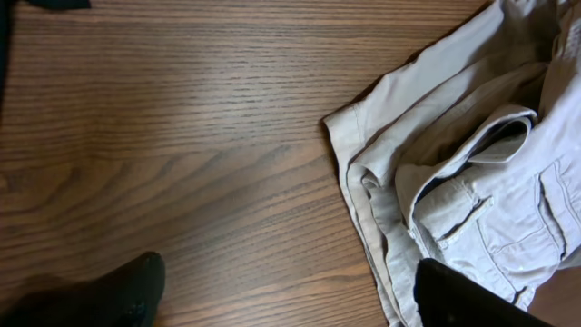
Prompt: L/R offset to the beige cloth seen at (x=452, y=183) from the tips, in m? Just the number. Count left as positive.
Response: -0.132

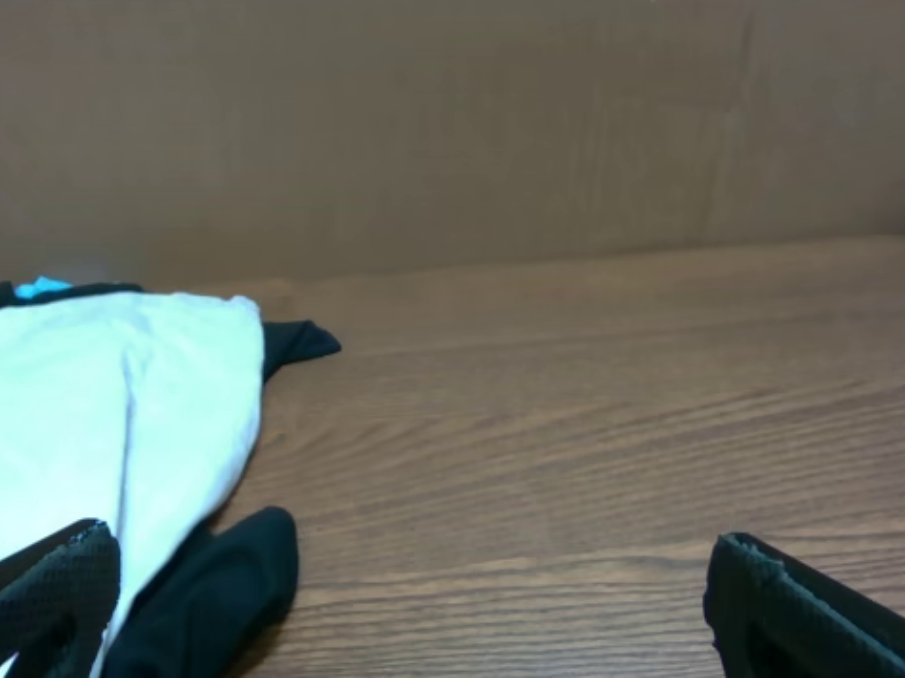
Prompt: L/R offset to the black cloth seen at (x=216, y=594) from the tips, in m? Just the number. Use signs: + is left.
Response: 0.079

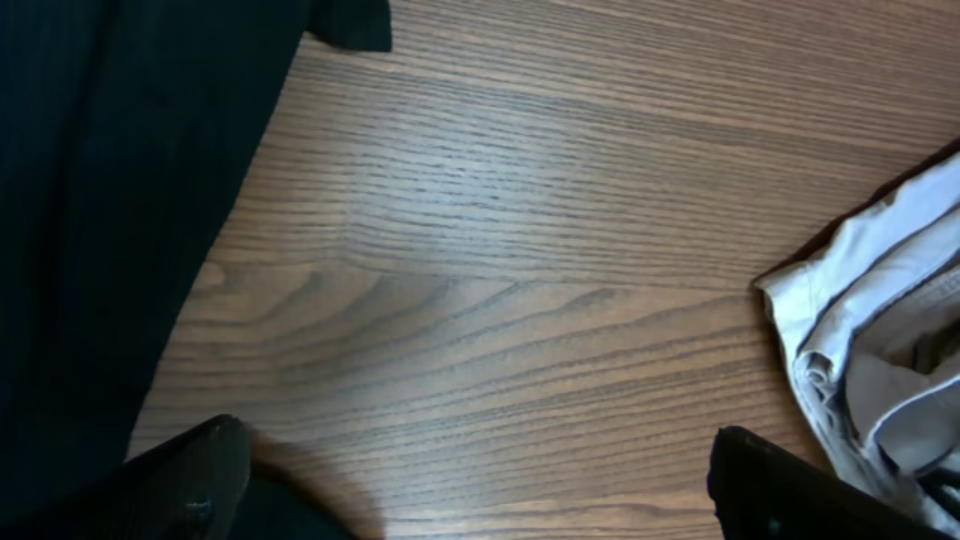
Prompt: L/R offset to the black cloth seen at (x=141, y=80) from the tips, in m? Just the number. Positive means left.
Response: 0.125

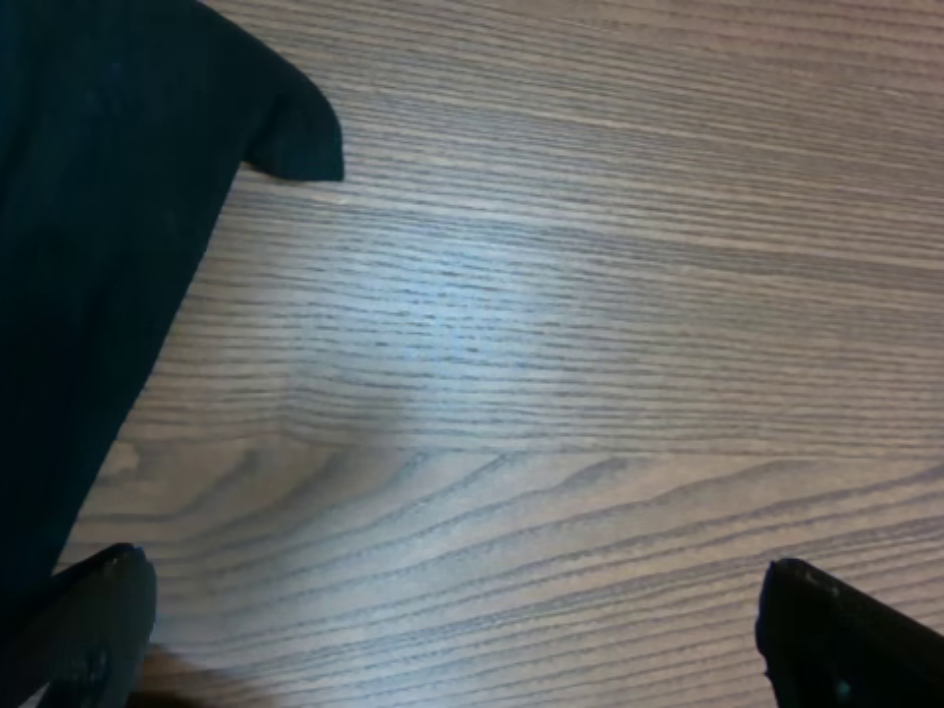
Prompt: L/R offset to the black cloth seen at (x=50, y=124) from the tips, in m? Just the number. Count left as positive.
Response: 0.125

